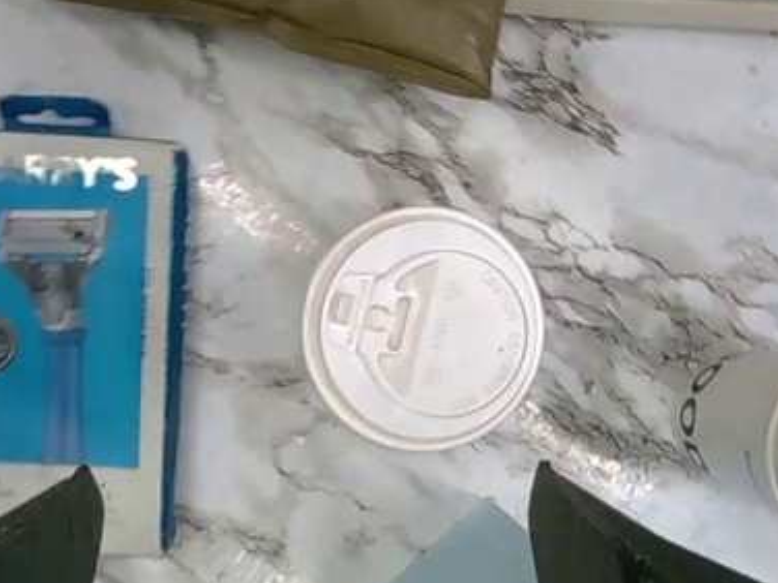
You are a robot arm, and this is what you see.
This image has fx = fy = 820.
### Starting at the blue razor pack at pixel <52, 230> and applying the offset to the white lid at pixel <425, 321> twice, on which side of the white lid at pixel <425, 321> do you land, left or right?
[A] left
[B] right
B

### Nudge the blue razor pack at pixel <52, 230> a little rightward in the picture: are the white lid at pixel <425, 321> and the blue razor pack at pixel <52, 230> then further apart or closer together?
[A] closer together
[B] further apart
A

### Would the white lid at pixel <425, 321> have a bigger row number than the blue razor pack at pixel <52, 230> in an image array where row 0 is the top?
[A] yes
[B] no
A

